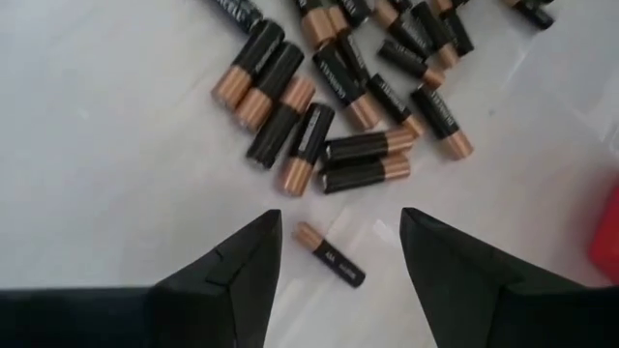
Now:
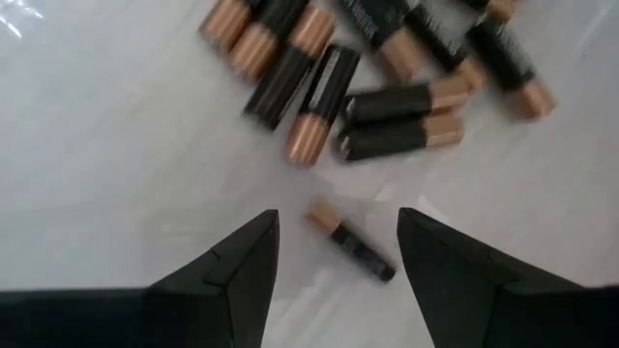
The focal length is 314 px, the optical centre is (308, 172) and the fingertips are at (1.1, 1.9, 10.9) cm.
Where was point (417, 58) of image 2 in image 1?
[376, 114]
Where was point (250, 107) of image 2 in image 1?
[251, 151]
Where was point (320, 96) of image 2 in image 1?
[307, 142]
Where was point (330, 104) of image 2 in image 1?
[313, 148]
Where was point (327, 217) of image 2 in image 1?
[311, 236]
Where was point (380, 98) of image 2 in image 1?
[350, 144]
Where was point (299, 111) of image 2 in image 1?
[289, 153]
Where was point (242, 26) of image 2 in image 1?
[245, 90]
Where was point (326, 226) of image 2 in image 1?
[311, 244]
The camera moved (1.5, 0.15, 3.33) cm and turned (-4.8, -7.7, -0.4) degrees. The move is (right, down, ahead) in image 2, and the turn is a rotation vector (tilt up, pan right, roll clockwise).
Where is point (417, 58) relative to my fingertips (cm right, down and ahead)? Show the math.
In image 1: (376, 114)
Lens distortion: small
With the camera's turn undone = (376, 114) rotated by (4.8, 7.7, 0.4) degrees = (424, 84)
Parallax in y = 84 - 58 = 26 px
Pixels from centre = 84 - 172 = -88 px
Depth = (focal length · move down - pixels from centre · move ahead) / parallax = (314 · 0.15 - (-88) · 3.33) / 26 = (47.1 - (-293.04)) / 26 = 340.14 / 26 = 13.1 cm
Right of the camera = (x - centre x) · depth / focal length = (417 - 308) · 13.1 / 314 = 4.5 cm
Down from the camera = (y - centre y) · depth / focal length = (58 - 172) · 13.1 / 314 = -4.8 cm
Offset = (right, down, depth) - fingertips = (4.5, -4.8, 13.1) - (1.1, 1.9, 10.9) = (3.4, -6.7, 2.2) cm
Between the fingers? no
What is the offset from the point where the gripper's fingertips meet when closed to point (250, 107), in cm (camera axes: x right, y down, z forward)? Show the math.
In image 1: (251, 151)
Lens distortion: small
With the camera's turn undone = (251, 151) rotated by (4.8, 7.7, 0.4) degrees = (294, 125)
Parallax in x = 294 - 250 = 44 px
Pixels from centre = 294 - 308 = -14 px
Depth = (focal length · move right - pixels from centre · move ahead) / parallax = (314 · 1.5 - (-14) · 3.33) / 44 = (471 - (-46.62)) / 44 = 517.62 / 44 = 11.8 cm
Right of the camera = (x - centre x) · depth / focal length = (250 - 308) · 11.8 / 314 = -2.2 cm
Down from the camera = (y - centre y) · depth / focal length = (107 - 172) · 11.8 / 314 = -2.4 cm
Offset = (right, down, depth) - fingertips = (-2.2, -2.4, 11.8) - (1.1, 1.9, 10.9) = (-3.3, -4.3, 0.9) cm
Between the fingers? no
